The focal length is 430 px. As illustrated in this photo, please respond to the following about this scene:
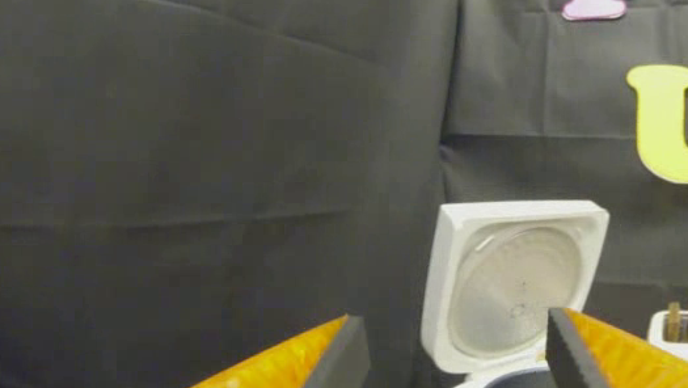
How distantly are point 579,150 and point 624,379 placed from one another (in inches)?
38.48

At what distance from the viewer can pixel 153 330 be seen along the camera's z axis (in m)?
0.661

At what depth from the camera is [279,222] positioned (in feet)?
2.745

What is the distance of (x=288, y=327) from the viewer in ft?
2.826

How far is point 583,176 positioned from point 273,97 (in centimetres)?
74.5

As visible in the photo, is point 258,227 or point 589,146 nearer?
point 258,227

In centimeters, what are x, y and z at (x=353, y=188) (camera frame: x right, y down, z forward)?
(2.1, -1.5, 96.8)

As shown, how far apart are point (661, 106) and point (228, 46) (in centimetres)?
95.8

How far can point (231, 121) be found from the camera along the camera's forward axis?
0.735m

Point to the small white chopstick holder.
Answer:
(687,334)

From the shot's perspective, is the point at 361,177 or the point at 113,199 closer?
the point at 113,199

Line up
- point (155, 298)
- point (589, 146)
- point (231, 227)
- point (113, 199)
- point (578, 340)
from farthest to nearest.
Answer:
point (589, 146), point (231, 227), point (155, 298), point (113, 199), point (578, 340)

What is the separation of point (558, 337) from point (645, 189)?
90.6cm

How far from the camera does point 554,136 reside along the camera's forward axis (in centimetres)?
94.9

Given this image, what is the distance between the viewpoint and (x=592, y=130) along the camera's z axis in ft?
2.887

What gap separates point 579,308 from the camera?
51.3 cm

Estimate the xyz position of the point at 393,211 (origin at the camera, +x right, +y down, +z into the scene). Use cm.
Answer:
(12.5, 5.2, 106.1)

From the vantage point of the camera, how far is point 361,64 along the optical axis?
3.093 feet
